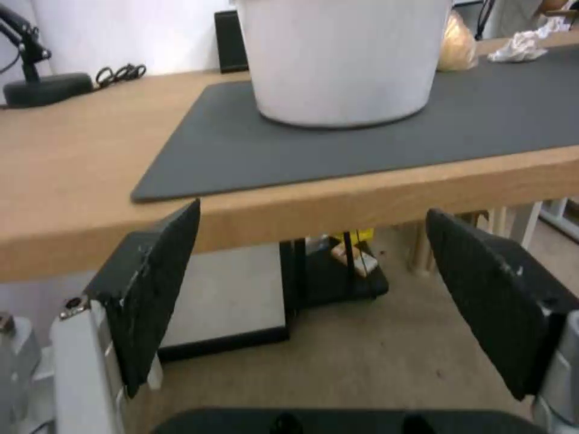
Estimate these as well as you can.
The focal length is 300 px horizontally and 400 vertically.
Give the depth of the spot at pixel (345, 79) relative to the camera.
246 millimeters from the camera.
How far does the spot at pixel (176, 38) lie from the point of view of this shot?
It's about 739 millimeters away.
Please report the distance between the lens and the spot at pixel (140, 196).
Somewhere near 195 millimeters.
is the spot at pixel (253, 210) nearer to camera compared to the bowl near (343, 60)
Yep
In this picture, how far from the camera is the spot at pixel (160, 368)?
1043 millimeters or so.
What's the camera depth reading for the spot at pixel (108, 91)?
578 millimeters from the camera.
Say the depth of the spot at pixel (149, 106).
Looks like 437 millimeters.
